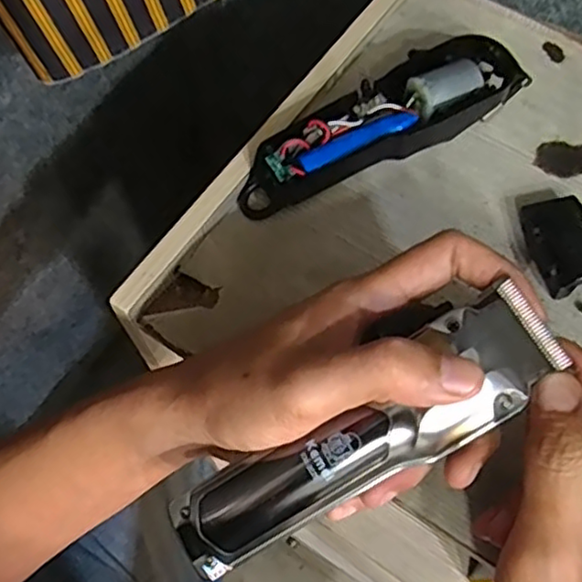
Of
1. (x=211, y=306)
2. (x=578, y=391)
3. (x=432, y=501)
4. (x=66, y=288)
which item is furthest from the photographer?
(x=66, y=288)

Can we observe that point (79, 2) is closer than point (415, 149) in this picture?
Yes

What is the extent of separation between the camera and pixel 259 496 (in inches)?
10.61

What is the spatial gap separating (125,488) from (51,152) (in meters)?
0.40

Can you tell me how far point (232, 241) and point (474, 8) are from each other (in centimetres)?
22.7

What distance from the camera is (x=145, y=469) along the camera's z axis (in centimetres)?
30.8

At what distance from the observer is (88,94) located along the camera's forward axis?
62.4 cm

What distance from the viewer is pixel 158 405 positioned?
0.28m

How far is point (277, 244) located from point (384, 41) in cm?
16.0

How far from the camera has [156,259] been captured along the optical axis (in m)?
0.35

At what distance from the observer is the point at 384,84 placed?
37.8cm

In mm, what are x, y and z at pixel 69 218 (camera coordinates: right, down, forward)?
(-230, -75, 689)

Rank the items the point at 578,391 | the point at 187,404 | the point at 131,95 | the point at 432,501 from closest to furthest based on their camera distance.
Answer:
1. the point at 578,391
2. the point at 187,404
3. the point at 432,501
4. the point at 131,95

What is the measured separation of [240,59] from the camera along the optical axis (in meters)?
0.72

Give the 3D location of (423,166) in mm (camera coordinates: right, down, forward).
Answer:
(76, -72, 385)

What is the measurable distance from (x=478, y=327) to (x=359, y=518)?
36.4 cm

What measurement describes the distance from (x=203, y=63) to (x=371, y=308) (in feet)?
1.69

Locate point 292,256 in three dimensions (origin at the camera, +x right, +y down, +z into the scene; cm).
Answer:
(0.1, -1.9, 36.7)

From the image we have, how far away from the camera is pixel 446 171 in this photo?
0.38 m

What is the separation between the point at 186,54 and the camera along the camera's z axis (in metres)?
0.68

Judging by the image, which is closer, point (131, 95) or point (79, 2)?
point (79, 2)

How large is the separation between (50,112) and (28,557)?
39.9 centimetres

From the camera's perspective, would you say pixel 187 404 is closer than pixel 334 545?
Yes
